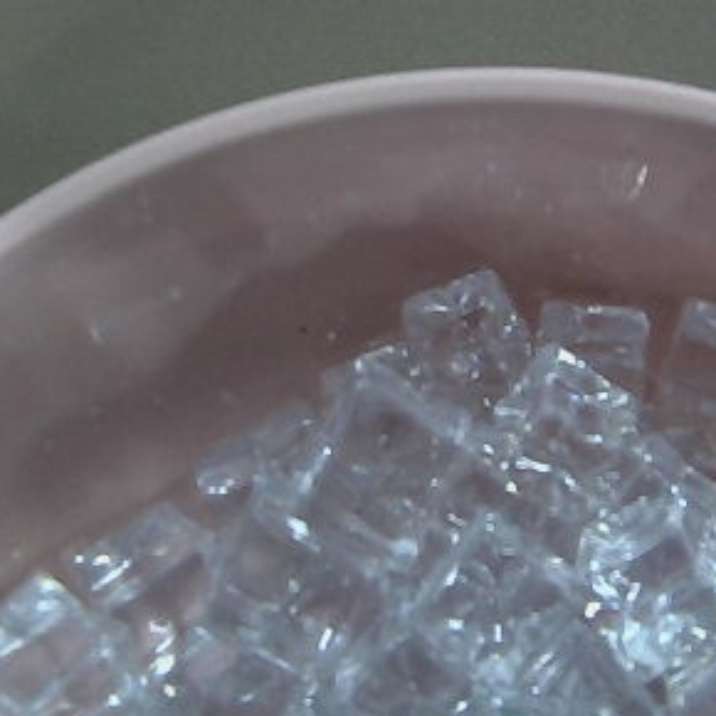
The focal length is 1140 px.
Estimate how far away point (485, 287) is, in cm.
19.6
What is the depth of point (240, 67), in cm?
22.4
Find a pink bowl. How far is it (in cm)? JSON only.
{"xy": [159, 297], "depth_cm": 16.8}
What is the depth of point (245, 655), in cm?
18.1
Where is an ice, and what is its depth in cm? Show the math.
Position in the image: (608, 334)
Edge pixels: (536, 339), (644, 350)
Size in pixels = √((644 - 536)² + (350 - 339)²) = 109 px
Real size ≈ 1.8 cm
Depth = focal length × real size / size in pixels = 1140 × 1.8 / 109 = 18.8 cm
